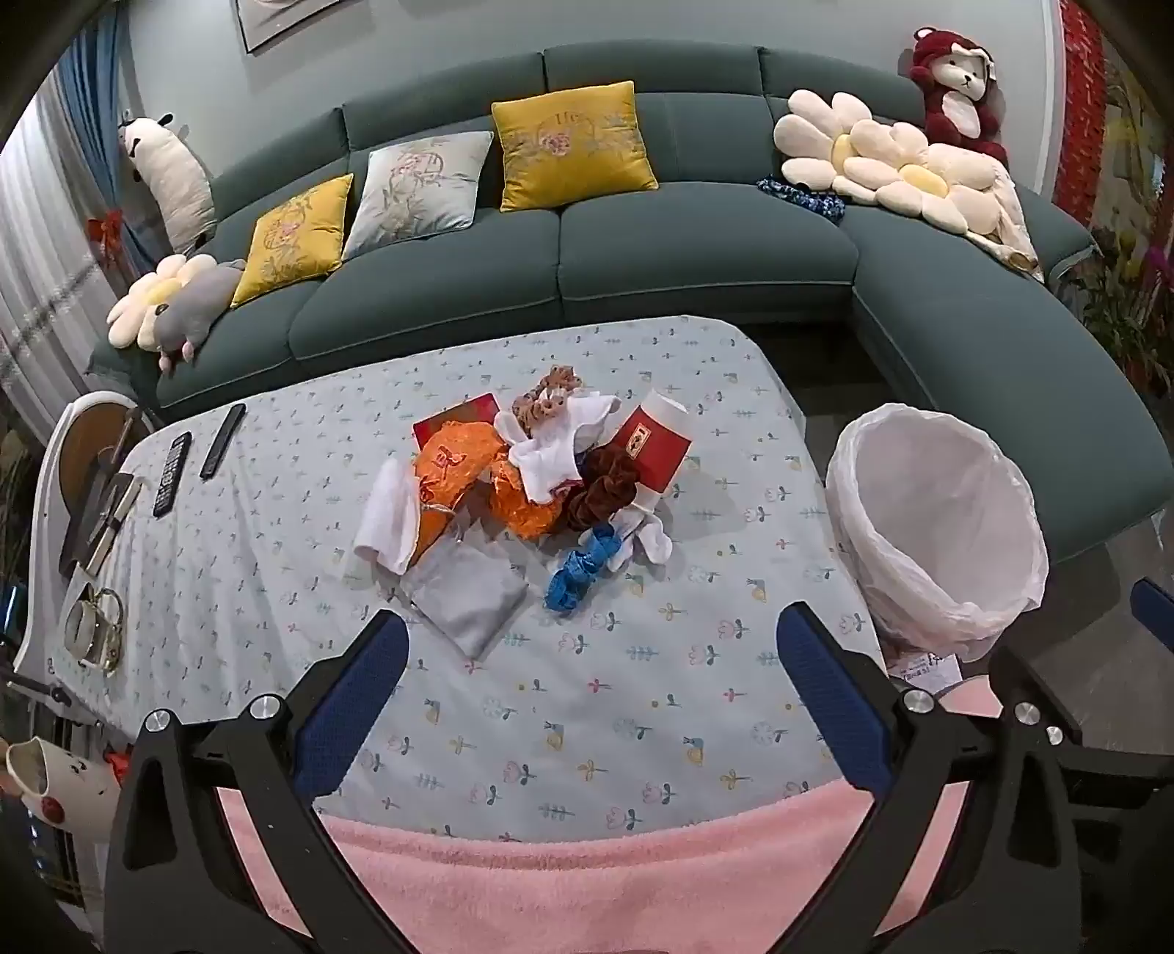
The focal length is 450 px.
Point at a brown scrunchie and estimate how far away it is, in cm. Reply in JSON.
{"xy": [609, 475], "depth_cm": 34.4}
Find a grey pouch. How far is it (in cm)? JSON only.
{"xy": [462, 588], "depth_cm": 34.9}
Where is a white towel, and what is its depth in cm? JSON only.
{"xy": [389, 528], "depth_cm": 36.1}
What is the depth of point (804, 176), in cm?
101.4
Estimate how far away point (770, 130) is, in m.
1.04
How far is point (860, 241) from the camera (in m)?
0.83
